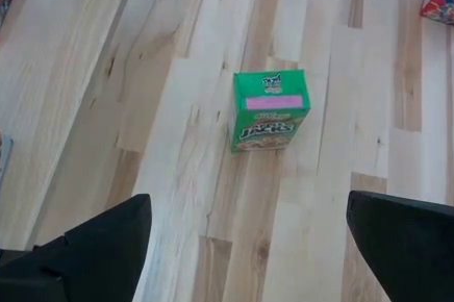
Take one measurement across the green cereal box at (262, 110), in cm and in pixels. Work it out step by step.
Actual span: about 7.1 cm
Opposite edges: (235, 112), (309, 108)
Span in pixels = sqrt((309 - 235)^2 + (112 - 108)^2) = 74 px
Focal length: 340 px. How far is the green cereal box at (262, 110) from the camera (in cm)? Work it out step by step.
Distance = focal length * actual span / span in pixels = 340 * 7.1 / 74 = 32.6 cm
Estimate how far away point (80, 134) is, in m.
0.43
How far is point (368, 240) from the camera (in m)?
0.09
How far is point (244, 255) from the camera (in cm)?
39.3
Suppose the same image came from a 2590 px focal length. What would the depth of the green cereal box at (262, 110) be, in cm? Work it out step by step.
Distance = focal length * actual span / span in pixels = 2590 * 7.1 / 74 = 248.5 cm
